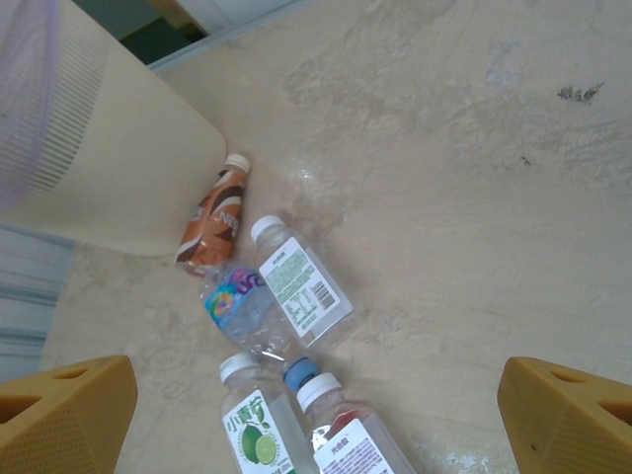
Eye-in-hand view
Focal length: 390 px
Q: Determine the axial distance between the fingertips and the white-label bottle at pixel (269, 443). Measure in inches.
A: 6.1 in ahead.
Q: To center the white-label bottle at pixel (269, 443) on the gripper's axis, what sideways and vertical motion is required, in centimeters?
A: The alignment correction needed for the white-label bottle at pixel (269, 443) in the gripper's own frame is 4.2 cm left and 24.9 cm down.
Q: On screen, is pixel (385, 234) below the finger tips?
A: No.
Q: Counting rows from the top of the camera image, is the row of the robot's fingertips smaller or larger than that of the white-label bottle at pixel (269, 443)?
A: The row number is smaller for the robot's fingertips.
